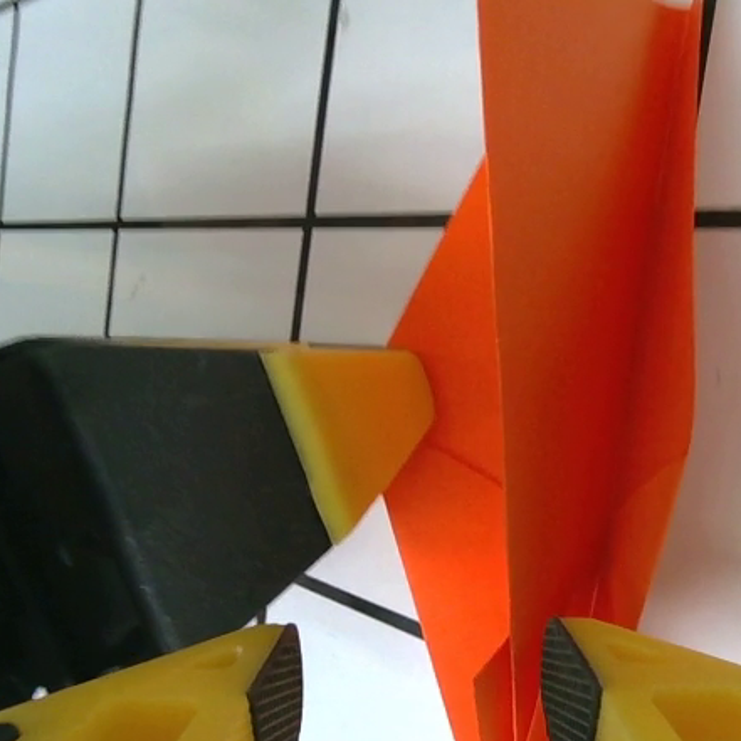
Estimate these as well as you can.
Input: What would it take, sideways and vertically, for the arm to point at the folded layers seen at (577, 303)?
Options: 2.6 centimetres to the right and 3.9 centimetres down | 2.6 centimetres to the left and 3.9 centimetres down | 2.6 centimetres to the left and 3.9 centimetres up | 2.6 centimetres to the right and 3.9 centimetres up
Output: 2.6 centimetres to the right and 3.9 centimetres up
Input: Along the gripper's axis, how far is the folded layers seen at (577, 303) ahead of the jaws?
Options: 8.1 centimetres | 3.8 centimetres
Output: 3.8 centimetres
